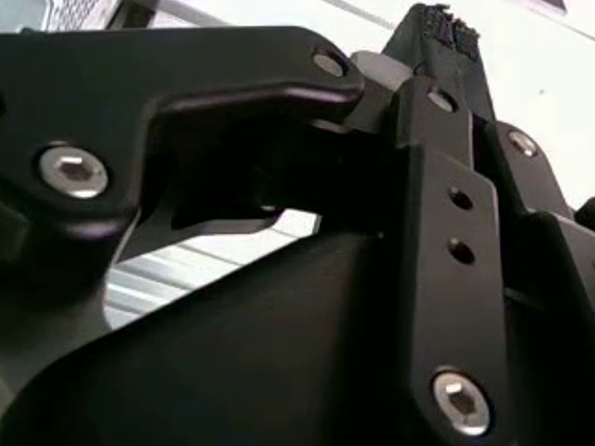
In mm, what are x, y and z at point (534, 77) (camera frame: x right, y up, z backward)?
(127, 78, -382)

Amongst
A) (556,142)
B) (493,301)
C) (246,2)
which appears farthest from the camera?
(556,142)

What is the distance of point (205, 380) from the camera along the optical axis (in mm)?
70

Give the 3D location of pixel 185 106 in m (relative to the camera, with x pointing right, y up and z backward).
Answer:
(-0.014, 0.015, -0.095)

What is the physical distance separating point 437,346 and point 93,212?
3.7 cm

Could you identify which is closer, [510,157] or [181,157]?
[181,157]

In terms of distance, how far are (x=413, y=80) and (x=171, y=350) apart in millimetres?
75

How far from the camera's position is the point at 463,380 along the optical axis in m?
0.073

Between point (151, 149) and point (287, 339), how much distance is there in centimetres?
3.1

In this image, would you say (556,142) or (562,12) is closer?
(562,12)

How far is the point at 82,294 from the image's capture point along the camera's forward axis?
80 mm

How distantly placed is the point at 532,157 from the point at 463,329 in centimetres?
6.3

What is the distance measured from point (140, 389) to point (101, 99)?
0.123ft

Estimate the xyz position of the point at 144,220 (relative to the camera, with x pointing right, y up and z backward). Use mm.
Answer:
(-20, 0, -101)

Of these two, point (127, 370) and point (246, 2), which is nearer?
point (127, 370)

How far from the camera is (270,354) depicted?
0.246 feet

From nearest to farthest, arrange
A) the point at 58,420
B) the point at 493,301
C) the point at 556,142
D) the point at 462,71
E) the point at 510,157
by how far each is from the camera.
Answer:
the point at 58,420, the point at 493,301, the point at 510,157, the point at 462,71, the point at 556,142

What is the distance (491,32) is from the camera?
36.6 cm

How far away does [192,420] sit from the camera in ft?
0.216

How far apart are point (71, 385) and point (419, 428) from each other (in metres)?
0.030

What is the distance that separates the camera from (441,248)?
0.291ft

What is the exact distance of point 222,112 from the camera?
0.101 m

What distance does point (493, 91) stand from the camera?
39.0cm
